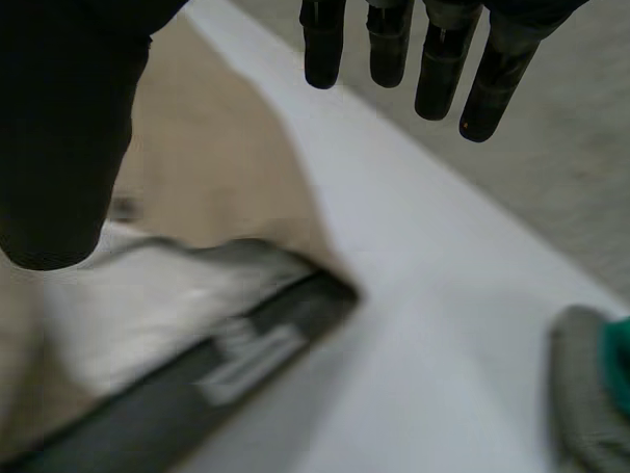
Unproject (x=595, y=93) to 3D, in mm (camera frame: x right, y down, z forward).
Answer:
(386, -198, 565)

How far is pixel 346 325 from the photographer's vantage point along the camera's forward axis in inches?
11.94

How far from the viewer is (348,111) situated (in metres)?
0.655

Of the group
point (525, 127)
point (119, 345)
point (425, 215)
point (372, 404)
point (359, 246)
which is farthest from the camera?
point (525, 127)

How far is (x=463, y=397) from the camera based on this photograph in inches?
12.16

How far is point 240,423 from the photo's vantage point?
214 mm

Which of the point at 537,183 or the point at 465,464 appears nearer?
the point at 465,464

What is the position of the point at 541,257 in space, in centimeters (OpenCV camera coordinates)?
(33.2, 3.1, 60.7)

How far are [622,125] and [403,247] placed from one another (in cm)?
39.2

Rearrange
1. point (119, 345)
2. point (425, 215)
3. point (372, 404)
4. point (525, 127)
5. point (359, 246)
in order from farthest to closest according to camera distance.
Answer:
point (525, 127)
point (425, 215)
point (359, 246)
point (372, 404)
point (119, 345)

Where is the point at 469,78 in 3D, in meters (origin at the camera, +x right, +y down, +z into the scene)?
(0.240, -0.246, 0.635)

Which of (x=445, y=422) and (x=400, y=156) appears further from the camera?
(x=400, y=156)

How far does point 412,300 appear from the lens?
0.364 meters

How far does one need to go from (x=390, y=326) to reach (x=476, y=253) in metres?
0.228

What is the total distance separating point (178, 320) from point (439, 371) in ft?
0.652

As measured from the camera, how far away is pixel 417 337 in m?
0.332

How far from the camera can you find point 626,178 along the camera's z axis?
57.8 cm

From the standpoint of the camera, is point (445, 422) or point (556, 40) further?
point (556, 40)

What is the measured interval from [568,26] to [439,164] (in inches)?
9.95

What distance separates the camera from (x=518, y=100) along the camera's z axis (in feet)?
2.009

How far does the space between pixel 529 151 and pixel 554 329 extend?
29.7cm

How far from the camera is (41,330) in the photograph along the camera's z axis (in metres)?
0.199

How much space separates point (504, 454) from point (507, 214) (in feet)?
1.530
